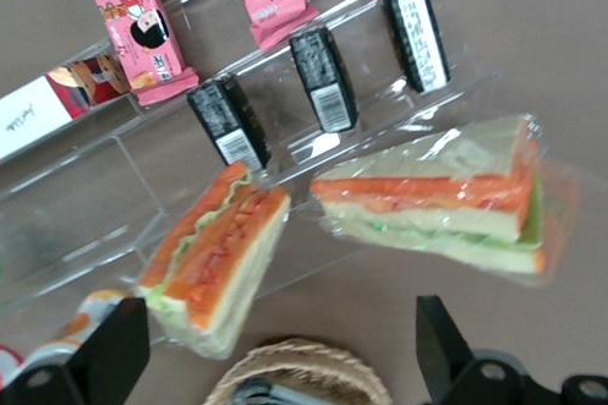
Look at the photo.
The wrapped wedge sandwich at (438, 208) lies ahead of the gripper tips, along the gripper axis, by 10 centimeters.
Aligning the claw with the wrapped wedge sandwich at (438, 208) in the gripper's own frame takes 7 centimeters right and 0 centimeters up.
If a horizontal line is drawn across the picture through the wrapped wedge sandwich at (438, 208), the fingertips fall below it.
